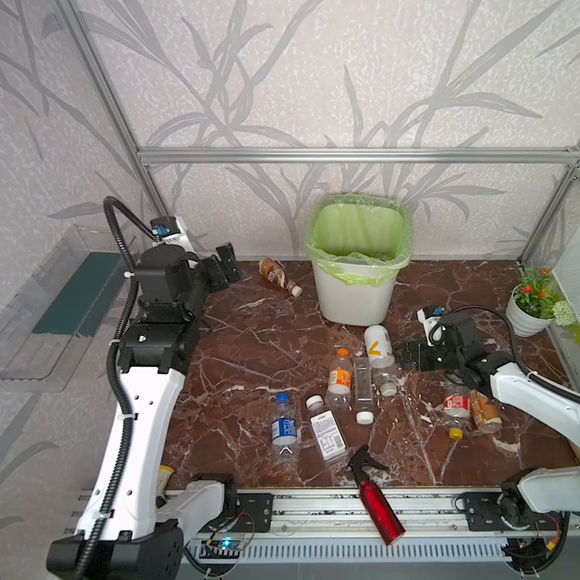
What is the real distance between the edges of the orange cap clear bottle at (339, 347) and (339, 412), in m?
0.17
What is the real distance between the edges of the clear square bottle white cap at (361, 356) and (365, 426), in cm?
17.5
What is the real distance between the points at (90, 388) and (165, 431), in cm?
52.7
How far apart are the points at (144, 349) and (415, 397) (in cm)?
67.8
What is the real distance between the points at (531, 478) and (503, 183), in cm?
80.5
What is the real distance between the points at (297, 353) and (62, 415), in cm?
53.3
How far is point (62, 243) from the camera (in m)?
0.73
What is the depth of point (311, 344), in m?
1.03
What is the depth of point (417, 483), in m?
0.80
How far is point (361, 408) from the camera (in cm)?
86.7
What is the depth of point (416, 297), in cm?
114.5
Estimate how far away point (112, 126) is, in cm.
88.2
